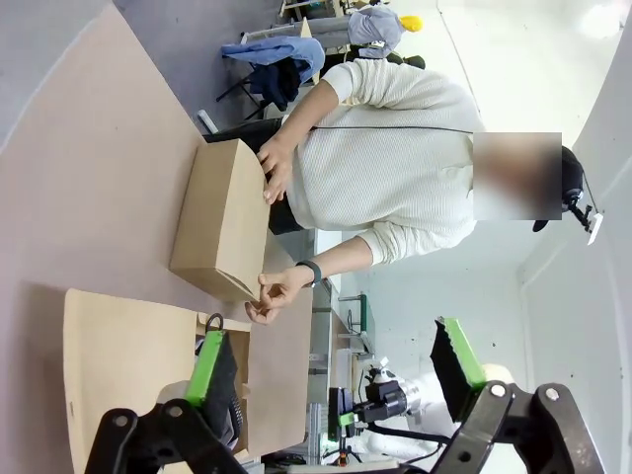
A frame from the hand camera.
From where this photo was taken, how far away is the cardboard box at (222, 227)?
53.1 centimeters
What's the span of the cardboard box at (222, 227) along its longest direction?
27.5 centimeters
